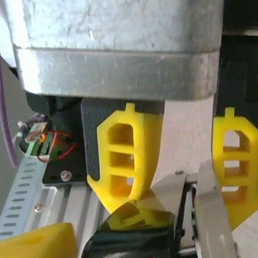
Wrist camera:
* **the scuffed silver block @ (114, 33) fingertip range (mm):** 63
